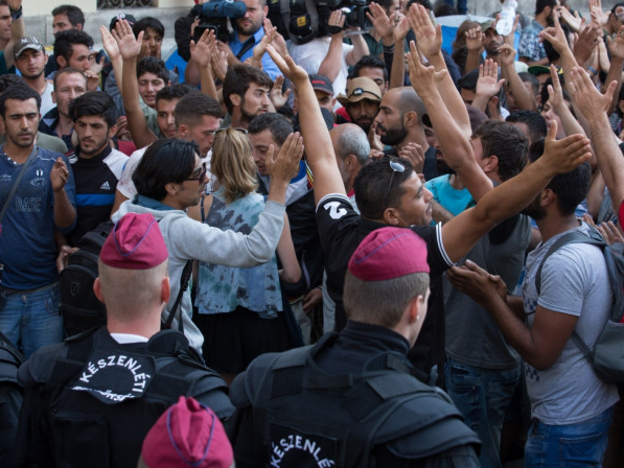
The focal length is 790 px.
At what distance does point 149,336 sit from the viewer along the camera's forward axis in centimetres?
271

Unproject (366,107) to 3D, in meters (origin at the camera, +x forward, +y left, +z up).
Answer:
(6.87, -0.47, 1.10)

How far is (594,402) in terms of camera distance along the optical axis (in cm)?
350

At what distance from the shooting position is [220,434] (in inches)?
74.8

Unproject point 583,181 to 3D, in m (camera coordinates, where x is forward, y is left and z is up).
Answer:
(3.63, -1.25, 0.24)

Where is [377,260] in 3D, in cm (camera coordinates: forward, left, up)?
(238, -20, -8)

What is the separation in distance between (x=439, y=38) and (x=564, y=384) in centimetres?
245

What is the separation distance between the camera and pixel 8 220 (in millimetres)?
5199

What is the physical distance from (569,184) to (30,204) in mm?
3424

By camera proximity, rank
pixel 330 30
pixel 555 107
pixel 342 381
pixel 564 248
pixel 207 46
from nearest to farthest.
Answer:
pixel 342 381 → pixel 564 248 → pixel 555 107 → pixel 207 46 → pixel 330 30

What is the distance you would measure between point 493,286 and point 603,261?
486mm

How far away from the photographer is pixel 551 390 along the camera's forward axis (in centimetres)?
353

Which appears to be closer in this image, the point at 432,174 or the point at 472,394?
the point at 472,394

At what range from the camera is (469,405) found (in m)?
4.05

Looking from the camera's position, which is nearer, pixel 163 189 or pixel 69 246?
pixel 163 189

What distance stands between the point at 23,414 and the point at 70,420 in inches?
10.5

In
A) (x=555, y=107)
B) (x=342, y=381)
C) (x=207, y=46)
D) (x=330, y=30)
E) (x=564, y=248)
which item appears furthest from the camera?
(x=330, y=30)

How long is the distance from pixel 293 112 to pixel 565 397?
4.02m

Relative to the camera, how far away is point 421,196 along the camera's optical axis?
11.1 ft

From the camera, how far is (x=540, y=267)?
3516 mm

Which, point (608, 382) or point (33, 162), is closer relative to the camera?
point (608, 382)

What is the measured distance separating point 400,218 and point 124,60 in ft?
11.6

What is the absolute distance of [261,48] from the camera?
675cm
